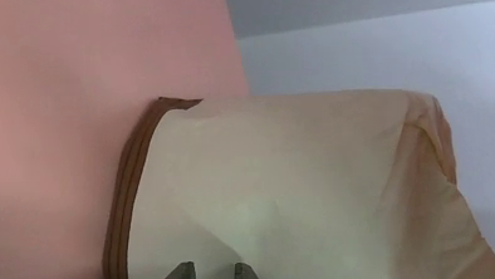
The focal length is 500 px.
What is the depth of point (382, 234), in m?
0.146
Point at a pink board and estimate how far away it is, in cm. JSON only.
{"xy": [8, 65], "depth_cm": 15.0}
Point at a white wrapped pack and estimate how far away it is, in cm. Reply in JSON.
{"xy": [322, 216], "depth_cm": 14.9}
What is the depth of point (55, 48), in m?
0.164
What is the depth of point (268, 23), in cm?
44.6
